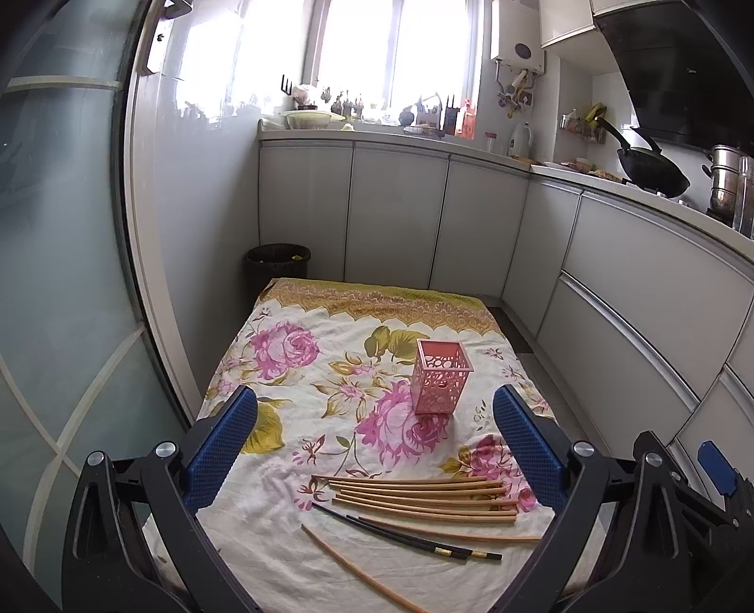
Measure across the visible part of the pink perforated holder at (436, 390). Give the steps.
Actual span ~ 11.9 cm
Opposite edges: (440, 413), (444, 341)
Span in the image = sqrt((444 - 440)**2 + (413 - 341)**2) = 72 px
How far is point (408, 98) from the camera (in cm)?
145.8
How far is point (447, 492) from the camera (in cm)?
31.8
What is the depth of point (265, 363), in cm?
50.8
